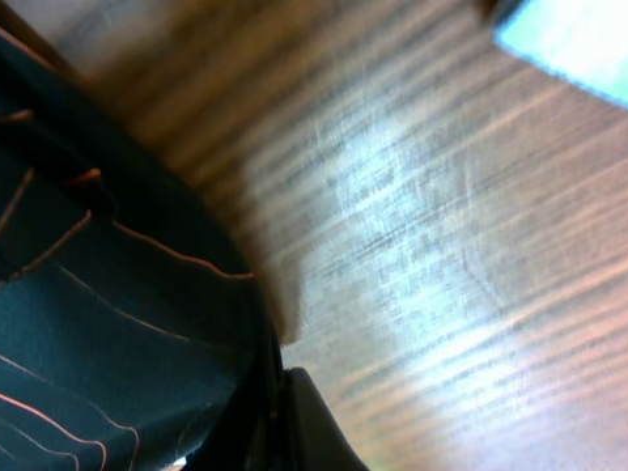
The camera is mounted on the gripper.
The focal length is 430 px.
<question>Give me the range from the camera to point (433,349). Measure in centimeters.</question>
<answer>About 11.3 centimeters from the camera.</answer>
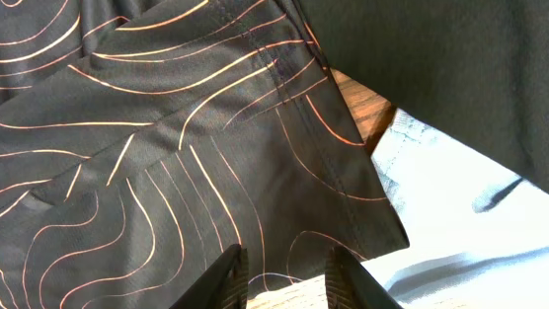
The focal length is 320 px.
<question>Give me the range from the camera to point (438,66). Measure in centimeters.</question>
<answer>About 11.8 centimeters from the camera.</answer>
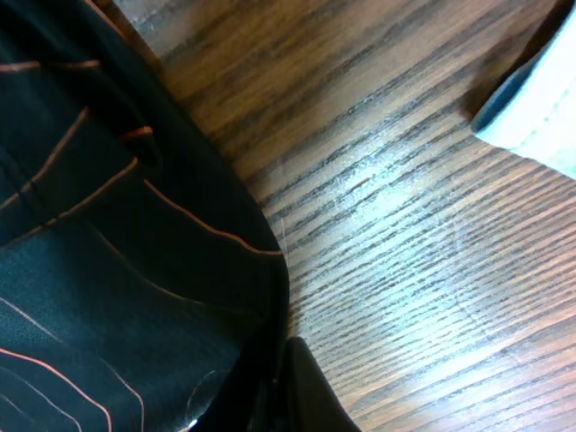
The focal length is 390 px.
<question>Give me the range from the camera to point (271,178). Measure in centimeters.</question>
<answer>About 7.4 centimeters from the camera.</answer>
